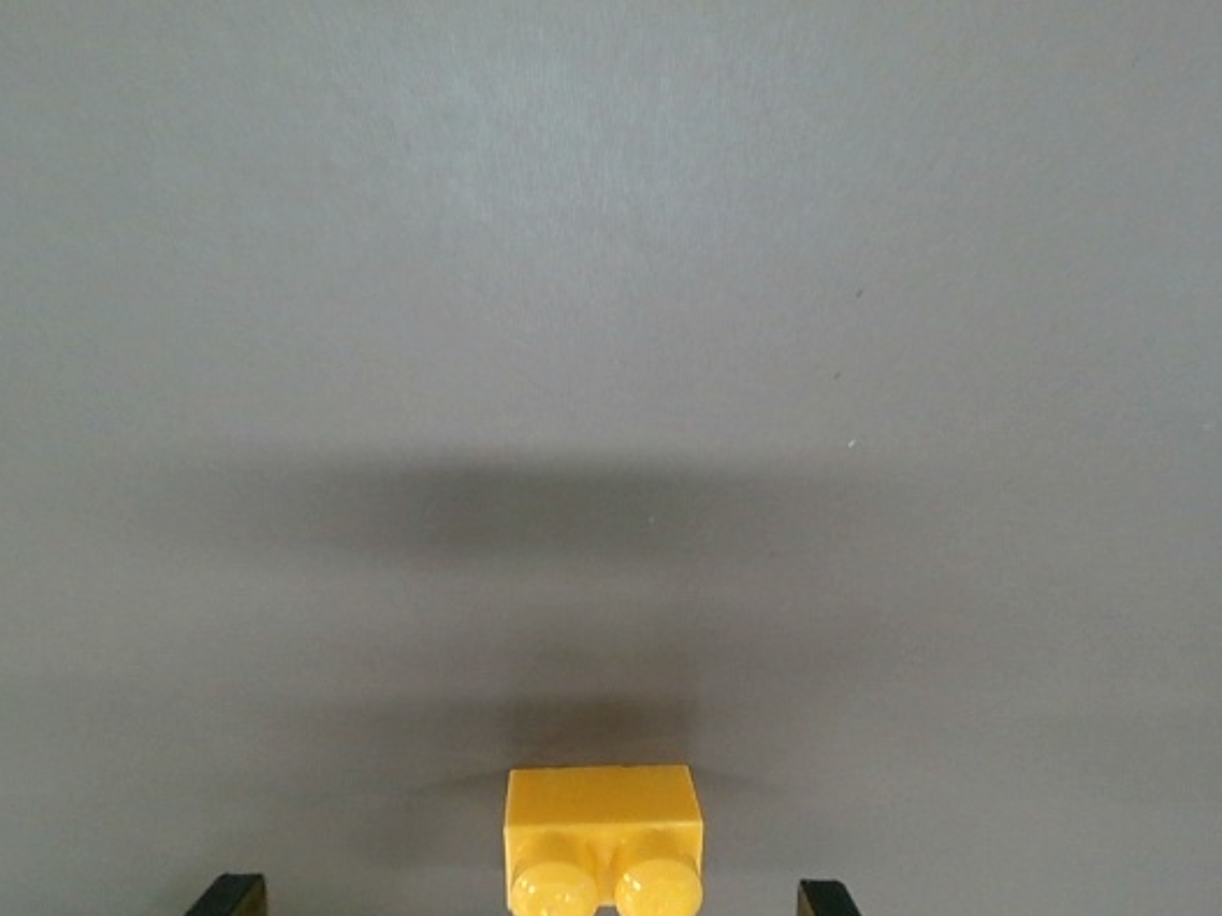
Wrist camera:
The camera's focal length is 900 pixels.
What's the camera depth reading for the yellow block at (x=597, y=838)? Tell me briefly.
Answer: The z-distance from the camera to the yellow block at (x=597, y=838) is 27.8 centimetres.
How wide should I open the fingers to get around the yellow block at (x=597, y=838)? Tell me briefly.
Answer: Side to side, the width of the yellow block at (x=597, y=838) is about 6.0 centimetres.
